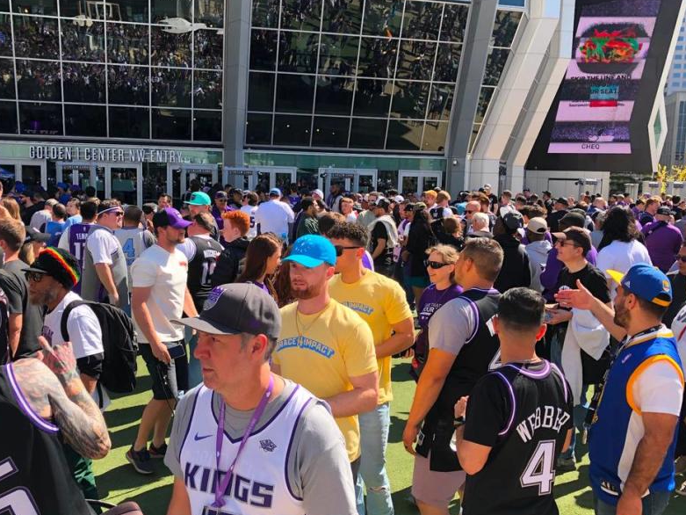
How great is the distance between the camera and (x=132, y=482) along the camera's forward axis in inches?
216

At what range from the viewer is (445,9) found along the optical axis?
29.7m

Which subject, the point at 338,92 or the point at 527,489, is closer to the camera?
the point at 527,489

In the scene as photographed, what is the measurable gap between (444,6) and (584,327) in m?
26.7

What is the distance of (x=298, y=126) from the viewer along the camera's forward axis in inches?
1202

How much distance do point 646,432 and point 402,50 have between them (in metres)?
28.8

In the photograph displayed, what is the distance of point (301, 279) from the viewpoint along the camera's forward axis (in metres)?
3.67

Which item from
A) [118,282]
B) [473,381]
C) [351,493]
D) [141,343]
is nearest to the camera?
[351,493]

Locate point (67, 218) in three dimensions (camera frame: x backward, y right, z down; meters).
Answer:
(-9.95, -4.17, -0.59)

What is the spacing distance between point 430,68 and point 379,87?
2.57 meters

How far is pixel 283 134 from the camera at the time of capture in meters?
30.5

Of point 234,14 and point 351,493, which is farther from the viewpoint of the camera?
point 234,14

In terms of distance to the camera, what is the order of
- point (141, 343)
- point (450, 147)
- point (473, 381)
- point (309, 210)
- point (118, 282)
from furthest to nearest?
point (450, 147), point (309, 210), point (118, 282), point (141, 343), point (473, 381)

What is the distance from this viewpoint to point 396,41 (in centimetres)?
2980

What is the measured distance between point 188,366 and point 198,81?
24476 mm

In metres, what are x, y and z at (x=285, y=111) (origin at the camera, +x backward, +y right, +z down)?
(-30.05, -2.62, -6.60)

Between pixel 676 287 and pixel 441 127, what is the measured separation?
2667 centimetres

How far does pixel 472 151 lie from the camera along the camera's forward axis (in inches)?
1320

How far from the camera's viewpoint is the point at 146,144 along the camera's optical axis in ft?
95.6

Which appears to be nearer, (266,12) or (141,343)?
(141,343)

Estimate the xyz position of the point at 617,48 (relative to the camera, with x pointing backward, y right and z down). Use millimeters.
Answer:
(-43435, 17589, -13395)

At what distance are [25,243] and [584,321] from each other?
5618mm

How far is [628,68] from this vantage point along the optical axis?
4299 cm
